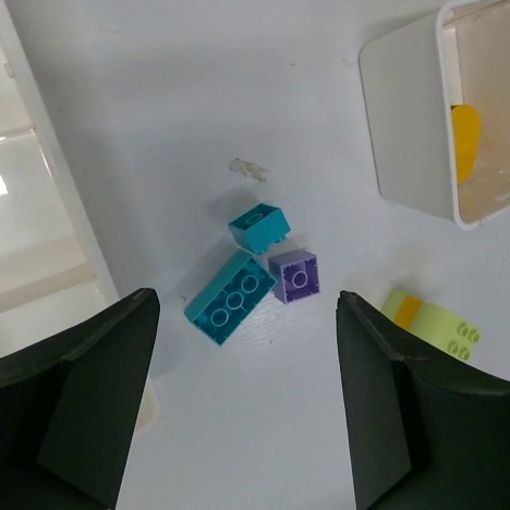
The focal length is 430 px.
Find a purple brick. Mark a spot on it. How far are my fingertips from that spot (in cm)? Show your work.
Where the fingertips would meet: at (239, 300), depth: about 14.9 cm
Purple brick: at (294, 269), depth: about 32.5 cm
Forward = object depth - fingertip depth = 32.5 - 14.9 = 17.6 cm
Right of the fingertips: about 3.5 cm
Down from the fingertips: about -0.4 cm
Total distance = sqrt(forward^2 + right^2 + down^2) = sqrt(17.6^2 + 3.5^2 + (-0.4)^2) = 17.9 cm
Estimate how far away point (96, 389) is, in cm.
9.7
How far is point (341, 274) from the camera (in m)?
0.368
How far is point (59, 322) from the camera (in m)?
0.277
